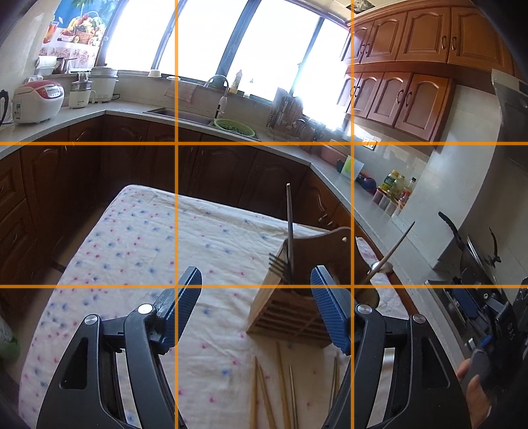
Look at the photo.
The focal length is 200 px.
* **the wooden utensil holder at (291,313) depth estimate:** 23 centimeters
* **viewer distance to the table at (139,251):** 32 centimeters
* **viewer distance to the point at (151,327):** 7 centimeters
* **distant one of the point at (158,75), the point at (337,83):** the point at (337,83)
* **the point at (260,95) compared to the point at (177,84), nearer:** the point at (177,84)
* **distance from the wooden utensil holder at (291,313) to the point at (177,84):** 178 centimeters
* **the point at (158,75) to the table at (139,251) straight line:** 176 centimeters
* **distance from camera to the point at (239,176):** 129 centimeters
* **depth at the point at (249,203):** 141 centimeters
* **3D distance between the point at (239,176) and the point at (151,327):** 127 centimeters
